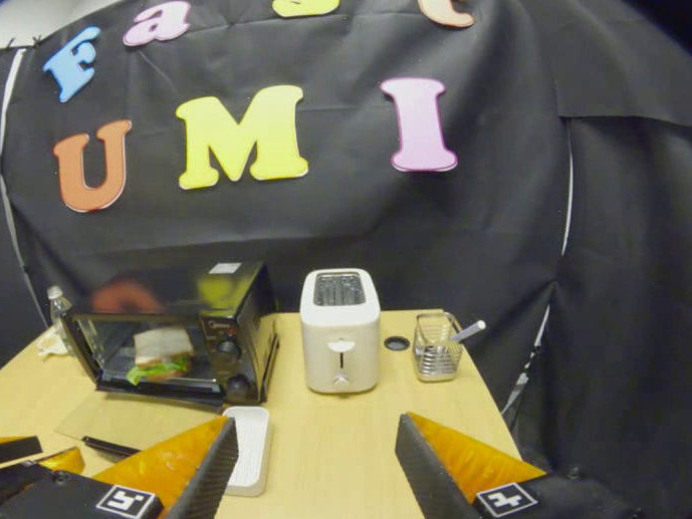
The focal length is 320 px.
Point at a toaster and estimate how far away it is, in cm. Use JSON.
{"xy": [337, 295], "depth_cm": 54.1}
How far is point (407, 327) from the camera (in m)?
0.716
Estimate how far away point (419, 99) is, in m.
0.619
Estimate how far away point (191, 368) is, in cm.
56.9
